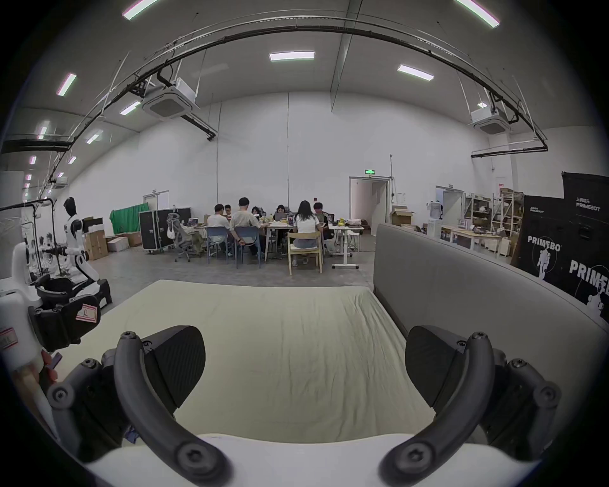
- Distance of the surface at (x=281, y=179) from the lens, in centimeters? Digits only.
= 569.0
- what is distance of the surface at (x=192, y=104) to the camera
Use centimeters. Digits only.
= 241.3
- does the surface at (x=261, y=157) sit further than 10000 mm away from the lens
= no
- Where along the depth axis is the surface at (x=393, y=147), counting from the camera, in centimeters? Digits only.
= 539.1
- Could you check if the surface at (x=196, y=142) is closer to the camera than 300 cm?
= no
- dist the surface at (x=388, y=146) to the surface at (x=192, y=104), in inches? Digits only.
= 237.3
